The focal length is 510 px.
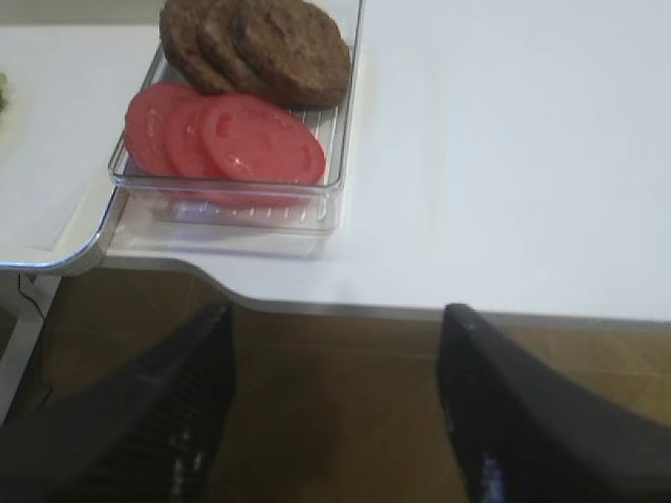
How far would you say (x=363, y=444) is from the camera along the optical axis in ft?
3.329

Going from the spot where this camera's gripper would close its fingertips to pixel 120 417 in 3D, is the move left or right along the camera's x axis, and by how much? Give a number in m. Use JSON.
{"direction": "left", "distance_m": 0.029}

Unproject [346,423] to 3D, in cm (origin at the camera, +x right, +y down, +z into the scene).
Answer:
(1.6, 38.0, 103.7)

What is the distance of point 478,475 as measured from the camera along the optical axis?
0.096 m

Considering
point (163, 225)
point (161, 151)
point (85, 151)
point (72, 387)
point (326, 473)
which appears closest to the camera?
point (161, 151)

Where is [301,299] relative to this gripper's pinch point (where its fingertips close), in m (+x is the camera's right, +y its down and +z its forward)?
(-0.021, 0.011, 0.171)

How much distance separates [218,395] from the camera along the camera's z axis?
11.2 centimetres

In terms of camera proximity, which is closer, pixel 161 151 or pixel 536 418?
pixel 536 418

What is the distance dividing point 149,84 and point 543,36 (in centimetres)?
29.5

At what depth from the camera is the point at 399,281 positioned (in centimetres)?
29.6

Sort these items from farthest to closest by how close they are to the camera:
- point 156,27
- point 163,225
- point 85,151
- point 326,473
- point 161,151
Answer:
point 326,473 → point 156,27 → point 85,151 → point 163,225 → point 161,151

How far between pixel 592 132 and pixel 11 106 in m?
0.420

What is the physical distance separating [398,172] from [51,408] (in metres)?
0.286

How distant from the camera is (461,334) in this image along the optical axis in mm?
104

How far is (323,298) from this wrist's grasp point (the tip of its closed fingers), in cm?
17.1

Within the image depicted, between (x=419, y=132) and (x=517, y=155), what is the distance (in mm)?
66

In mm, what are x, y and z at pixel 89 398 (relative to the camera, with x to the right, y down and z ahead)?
(-36, 24, 75)

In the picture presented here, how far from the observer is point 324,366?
109.9 centimetres

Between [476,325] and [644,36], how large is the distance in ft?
1.296

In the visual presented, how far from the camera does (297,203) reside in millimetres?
304

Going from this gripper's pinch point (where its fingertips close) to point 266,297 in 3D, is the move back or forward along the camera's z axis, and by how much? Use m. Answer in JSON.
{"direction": "forward", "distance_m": 0.173}

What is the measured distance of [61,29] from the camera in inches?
17.09

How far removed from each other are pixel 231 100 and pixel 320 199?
88mm

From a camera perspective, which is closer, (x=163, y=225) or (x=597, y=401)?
(x=597, y=401)

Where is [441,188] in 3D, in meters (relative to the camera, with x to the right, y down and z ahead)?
(0.067, -0.031, 0.330)

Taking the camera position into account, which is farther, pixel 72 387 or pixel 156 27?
pixel 72 387

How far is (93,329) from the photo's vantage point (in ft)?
3.777
